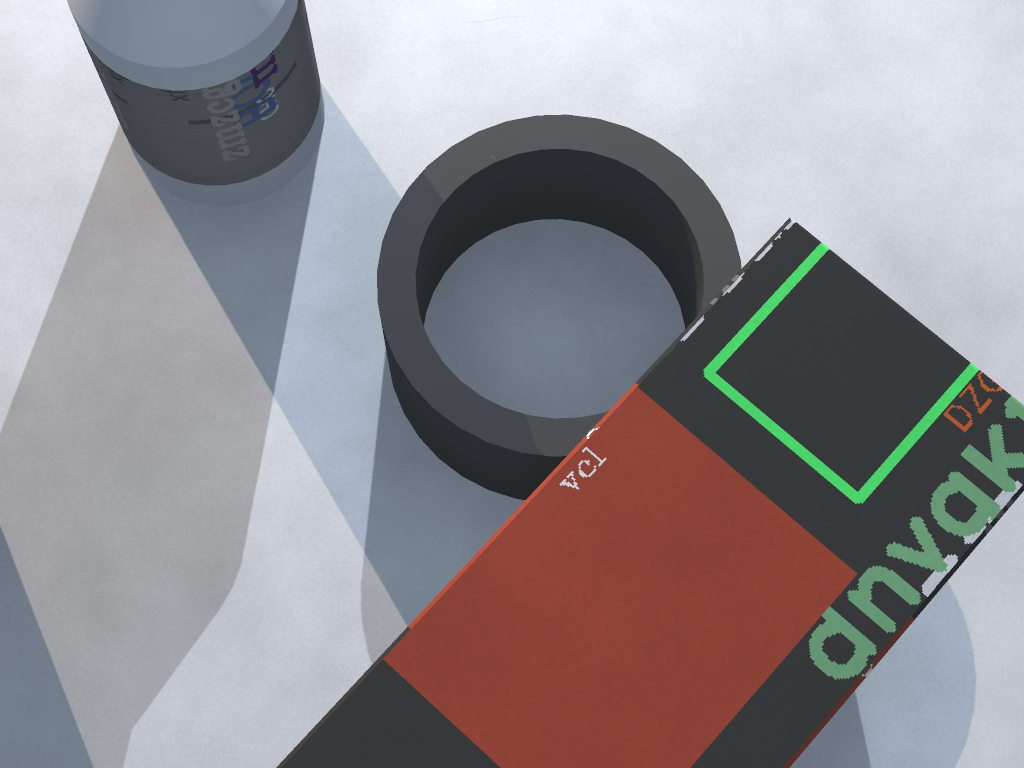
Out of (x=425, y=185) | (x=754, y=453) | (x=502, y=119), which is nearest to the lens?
(x=754, y=453)

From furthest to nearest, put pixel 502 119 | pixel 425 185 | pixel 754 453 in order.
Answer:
pixel 502 119, pixel 425 185, pixel 754 453

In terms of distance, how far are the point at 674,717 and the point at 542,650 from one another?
0.077 ft

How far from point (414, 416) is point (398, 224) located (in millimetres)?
54

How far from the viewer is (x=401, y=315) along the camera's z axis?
18.80 inches

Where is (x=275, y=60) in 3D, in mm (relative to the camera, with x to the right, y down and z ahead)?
(-62, -84, 477)

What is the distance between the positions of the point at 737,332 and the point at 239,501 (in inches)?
9.22

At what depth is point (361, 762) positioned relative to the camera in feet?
0.946

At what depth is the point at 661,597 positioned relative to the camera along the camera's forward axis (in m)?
0.297

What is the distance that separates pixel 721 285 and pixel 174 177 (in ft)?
0.529

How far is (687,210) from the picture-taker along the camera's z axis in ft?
1.599

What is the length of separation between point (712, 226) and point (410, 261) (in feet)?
0.265

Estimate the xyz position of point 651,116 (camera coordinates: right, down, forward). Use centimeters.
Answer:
(4.2, -8.0, 54.9)

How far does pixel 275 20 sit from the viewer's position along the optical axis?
0.463 metres

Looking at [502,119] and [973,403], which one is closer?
[973,403]

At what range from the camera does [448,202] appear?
1.611 ft

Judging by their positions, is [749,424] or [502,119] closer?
[749,424]

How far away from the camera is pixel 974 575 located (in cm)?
50.6

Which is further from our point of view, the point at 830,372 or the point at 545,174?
the point at 545,174

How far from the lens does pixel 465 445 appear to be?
0.481 metres

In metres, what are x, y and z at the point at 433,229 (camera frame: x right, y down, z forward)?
(-0.021, -0.042, 0.493)

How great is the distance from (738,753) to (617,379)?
0.793 ft

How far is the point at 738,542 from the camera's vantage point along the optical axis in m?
0.300
